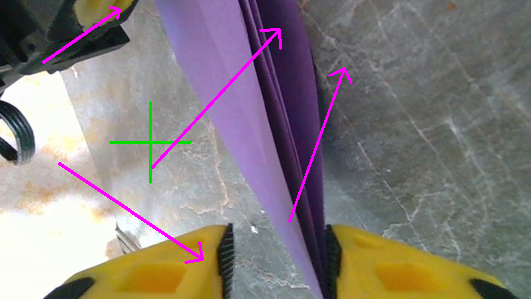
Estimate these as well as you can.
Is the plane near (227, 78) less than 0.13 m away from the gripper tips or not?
Yes
